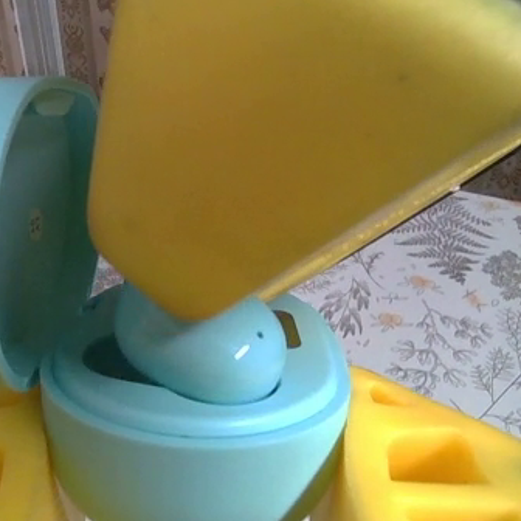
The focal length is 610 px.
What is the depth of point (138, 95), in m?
0.05
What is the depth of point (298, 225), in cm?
4.5
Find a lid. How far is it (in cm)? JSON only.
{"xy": [6, 259], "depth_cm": 8.1}
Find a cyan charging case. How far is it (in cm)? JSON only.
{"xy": [179, 473], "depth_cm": 6.0}
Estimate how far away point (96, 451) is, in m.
0.06
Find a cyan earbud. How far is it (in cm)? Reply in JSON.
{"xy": [227, 360], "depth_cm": 6.2}
